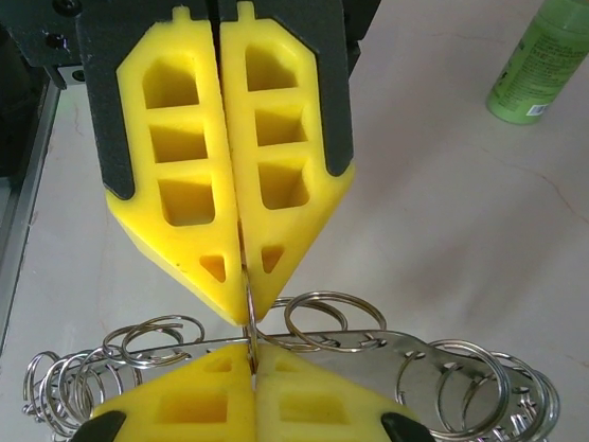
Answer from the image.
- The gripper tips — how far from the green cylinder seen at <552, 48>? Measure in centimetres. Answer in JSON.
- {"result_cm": 36.8}
